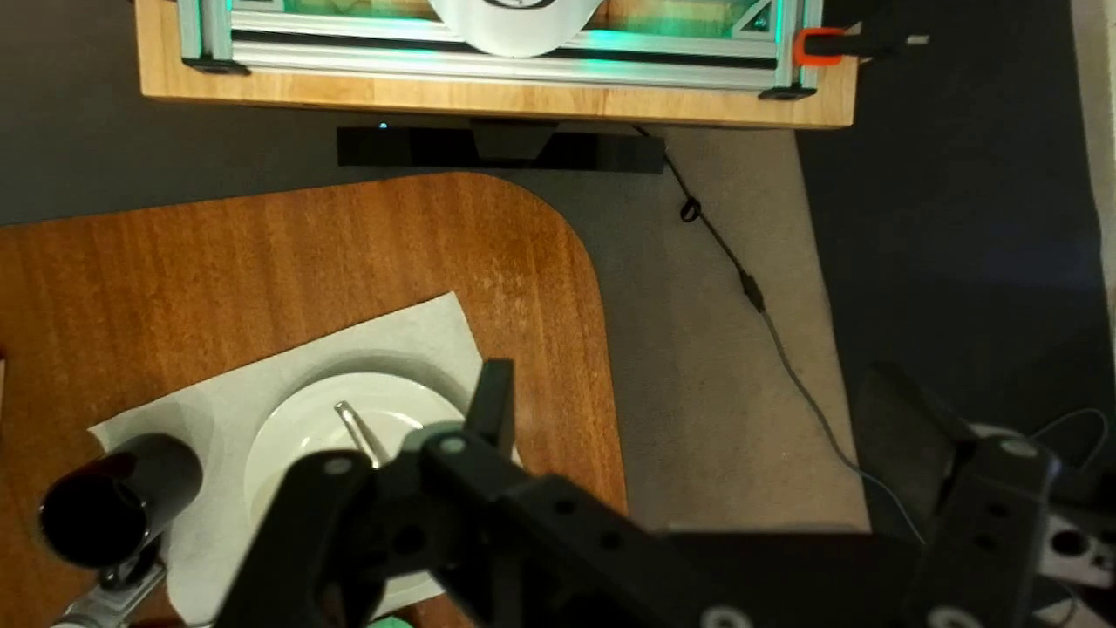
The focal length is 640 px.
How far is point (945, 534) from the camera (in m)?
0.087
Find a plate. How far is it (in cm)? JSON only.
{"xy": [397, 406], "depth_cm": 60.1}
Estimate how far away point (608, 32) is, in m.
0.536
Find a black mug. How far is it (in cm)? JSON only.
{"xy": [110, 507], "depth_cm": 57.1}
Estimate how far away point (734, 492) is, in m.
1.495
